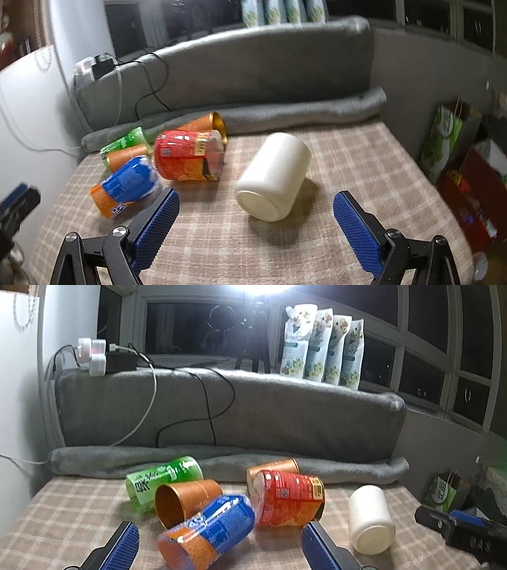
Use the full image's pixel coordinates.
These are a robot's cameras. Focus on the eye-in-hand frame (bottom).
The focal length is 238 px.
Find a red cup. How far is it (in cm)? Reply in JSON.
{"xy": [287, 498], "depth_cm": 30.6}
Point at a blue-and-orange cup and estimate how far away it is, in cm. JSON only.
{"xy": [207, 535], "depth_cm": 24.7}
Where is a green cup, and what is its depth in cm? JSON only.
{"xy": [165, 472], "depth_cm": 35.7}
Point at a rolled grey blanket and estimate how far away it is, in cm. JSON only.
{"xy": [341, 468], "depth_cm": 45.2}
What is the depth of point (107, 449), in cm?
42.3
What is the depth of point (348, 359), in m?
0.592
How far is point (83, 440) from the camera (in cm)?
45.3
